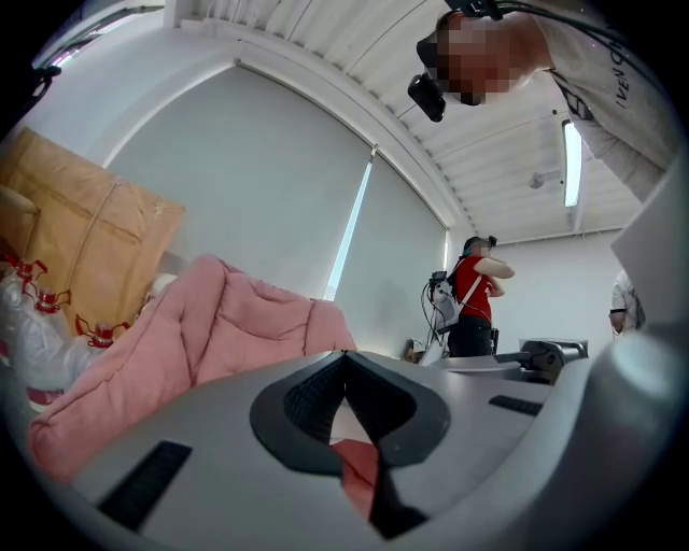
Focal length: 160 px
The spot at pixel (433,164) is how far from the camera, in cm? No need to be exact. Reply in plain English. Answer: Seen from the camera, the spot at pixel (433,164) lies at a depth of 165cm.
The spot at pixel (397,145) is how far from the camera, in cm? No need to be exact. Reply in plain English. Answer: Seen from the camera, the spot at pixel (397,145) lies at a depth of 144cm.
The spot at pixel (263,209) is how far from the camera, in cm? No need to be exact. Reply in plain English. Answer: Seen from the camera, the spot at pixel (263,209) lies at a depth of 86cm.
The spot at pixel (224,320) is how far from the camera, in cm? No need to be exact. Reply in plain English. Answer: Seen from the camera, the spot at pixel (224,320) lies at a depth of 44cm.
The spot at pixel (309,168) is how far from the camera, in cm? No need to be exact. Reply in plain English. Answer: Seen from the camera, the spot at pixel (309,168) lies at a depth of 104cm.
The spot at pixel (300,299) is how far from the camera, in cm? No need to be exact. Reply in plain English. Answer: Seen from the camera, the spot at pixel (300,299) lies at a depth of 66cm.
